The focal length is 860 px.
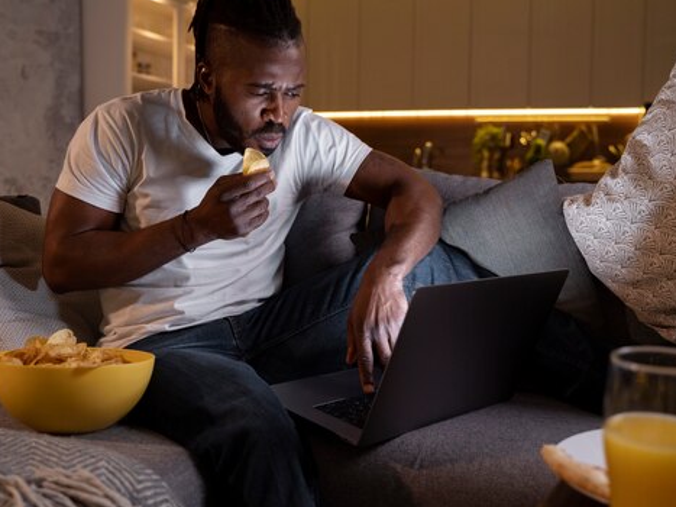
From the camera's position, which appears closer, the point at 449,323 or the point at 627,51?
the point at 449,323

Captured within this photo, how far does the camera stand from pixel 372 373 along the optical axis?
1.43 meters

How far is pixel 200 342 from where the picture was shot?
5.27 ft

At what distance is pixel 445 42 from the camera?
6.12 m

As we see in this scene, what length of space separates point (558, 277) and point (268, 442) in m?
0.52

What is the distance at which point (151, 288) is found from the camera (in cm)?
164

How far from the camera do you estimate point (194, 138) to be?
5.50 ft

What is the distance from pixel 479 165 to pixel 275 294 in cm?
442

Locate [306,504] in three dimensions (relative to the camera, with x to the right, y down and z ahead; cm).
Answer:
(-4, 35, 118)

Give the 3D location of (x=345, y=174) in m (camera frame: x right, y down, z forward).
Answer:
(0.02, -0.17, 1.82)

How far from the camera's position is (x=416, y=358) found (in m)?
1.17

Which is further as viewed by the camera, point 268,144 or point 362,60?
point 362,60

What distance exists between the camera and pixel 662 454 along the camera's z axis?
0.64 metres

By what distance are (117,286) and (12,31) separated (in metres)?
3.53

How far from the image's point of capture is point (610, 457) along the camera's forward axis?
68cm

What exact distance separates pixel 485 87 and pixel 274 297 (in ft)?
15.2

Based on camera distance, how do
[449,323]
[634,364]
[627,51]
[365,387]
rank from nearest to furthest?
[634,364], [449,323], [365,387], [627,51]

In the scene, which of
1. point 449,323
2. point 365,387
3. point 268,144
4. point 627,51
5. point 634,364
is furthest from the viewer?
point 627,51

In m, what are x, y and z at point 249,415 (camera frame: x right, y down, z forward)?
(-0.13, 0.23, 1.23)

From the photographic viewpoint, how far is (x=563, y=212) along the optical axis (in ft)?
5.79

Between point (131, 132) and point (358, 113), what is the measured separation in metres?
4.88

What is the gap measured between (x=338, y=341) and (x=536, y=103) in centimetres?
467

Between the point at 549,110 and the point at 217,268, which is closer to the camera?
the point at 217,268
